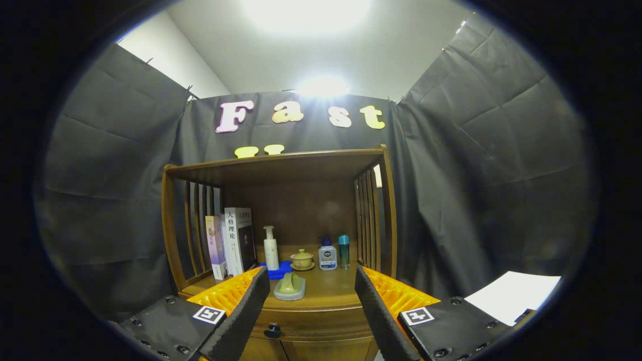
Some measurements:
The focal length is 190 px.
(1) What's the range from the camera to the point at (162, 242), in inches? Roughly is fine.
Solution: 27 in, roughly.
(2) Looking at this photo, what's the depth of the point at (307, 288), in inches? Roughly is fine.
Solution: Maybe 17 in.
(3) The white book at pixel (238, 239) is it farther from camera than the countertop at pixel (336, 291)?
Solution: yes
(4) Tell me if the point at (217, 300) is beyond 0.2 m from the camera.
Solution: no
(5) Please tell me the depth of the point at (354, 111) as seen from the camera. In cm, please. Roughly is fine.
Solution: Approximately 157 cm.
